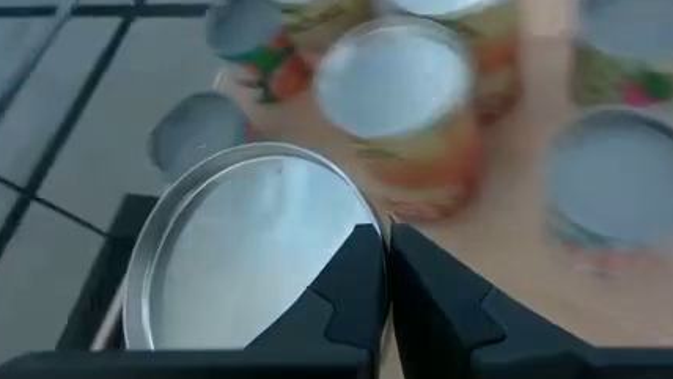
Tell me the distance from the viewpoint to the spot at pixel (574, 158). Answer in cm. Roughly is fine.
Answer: approximately 23 cm
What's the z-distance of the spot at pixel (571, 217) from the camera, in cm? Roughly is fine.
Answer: approximately 22 cm
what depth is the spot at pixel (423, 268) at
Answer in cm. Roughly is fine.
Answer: approximately 8 cm
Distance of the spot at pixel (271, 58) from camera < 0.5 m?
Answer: yes
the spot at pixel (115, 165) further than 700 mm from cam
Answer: yes
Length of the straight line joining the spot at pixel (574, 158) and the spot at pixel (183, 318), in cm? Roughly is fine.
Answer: approximately 19 cm
